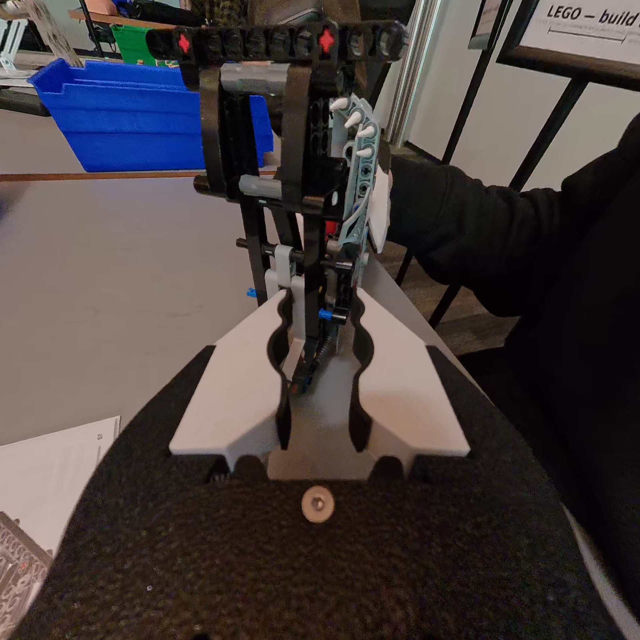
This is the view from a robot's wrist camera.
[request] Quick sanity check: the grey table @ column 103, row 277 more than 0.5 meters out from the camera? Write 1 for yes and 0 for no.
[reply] 0
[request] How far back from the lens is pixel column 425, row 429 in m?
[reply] Maybe 0.068 meters.
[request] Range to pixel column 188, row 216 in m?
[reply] Somewhere near 0.346 meters.
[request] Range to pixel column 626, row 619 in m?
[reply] The depth is 0.135 meters.
